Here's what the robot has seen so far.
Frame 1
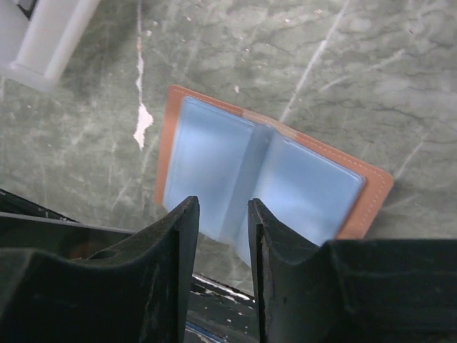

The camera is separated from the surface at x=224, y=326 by 256 mm.
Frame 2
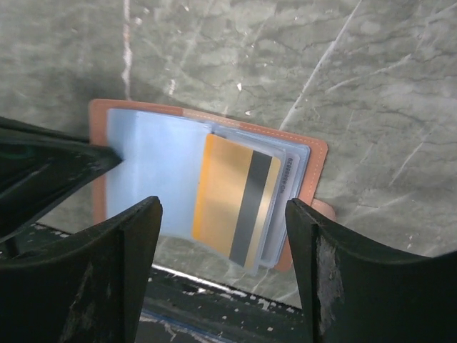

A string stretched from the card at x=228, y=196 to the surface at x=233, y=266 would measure 73 mm.
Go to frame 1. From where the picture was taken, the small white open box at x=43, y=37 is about 196 mm away.
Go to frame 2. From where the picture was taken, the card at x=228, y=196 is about 192 mm away.
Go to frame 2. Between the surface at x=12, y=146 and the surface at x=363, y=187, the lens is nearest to the surface at x=12, y=146.
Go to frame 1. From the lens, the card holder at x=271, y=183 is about 189 mm away.
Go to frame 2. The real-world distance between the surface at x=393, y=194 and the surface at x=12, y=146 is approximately 225 mm.
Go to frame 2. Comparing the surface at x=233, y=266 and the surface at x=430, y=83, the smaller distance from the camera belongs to the surface at x=430, y=83.
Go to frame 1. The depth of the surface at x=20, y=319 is 34 mm.
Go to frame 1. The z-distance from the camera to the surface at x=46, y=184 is 315 mm.
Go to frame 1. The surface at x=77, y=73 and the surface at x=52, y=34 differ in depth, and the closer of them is the surface at x=52, y=34.
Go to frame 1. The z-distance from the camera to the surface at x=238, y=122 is 184 mm.
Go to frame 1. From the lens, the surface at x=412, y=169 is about 159 mm away.
